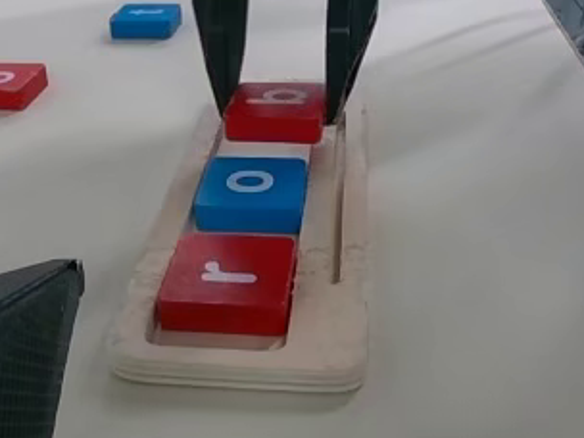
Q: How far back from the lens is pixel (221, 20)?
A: Pixel (221, 20) sits about 25.2 cm away.
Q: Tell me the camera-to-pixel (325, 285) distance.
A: Roughly 18.5 cm.
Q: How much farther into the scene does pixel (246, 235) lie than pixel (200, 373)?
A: Estimated 3.4 cm.
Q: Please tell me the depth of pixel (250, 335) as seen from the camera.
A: The camera is 17.4 cm from pixel (250, 335).
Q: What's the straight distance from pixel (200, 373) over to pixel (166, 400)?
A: ~1.0 cm
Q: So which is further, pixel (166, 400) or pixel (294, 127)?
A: That would be pixel (294, 127).
